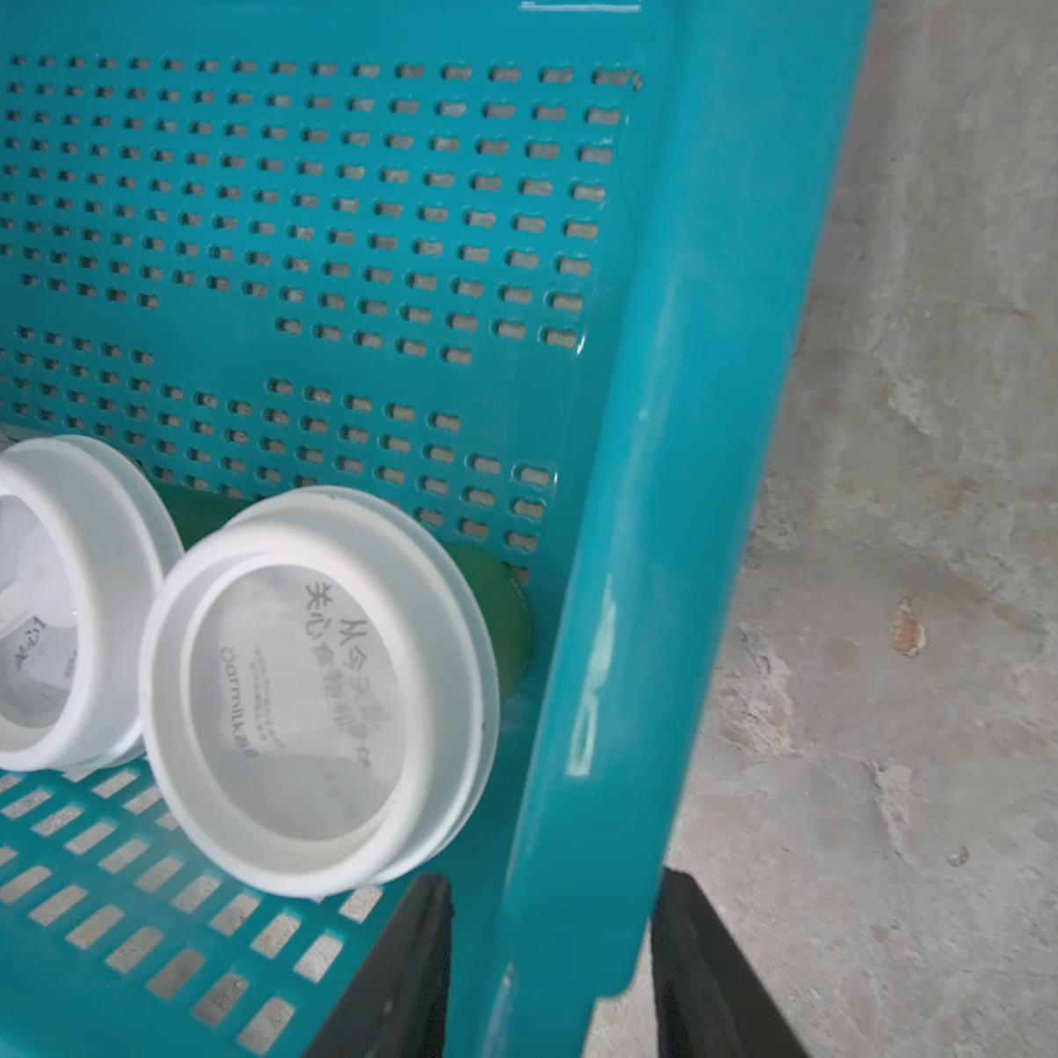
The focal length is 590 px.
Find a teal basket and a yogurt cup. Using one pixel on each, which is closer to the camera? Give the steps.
Teal basket: at (410, 251), depth ≈ 19.1 cm
Yogurt cup: at (322, 677), depth ≈ 12.3 cm
Compare the depths: 12.3 < 19.1
Answer: yogurt cup
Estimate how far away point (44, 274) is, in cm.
24.4
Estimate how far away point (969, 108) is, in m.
0.139
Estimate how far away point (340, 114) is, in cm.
19.4
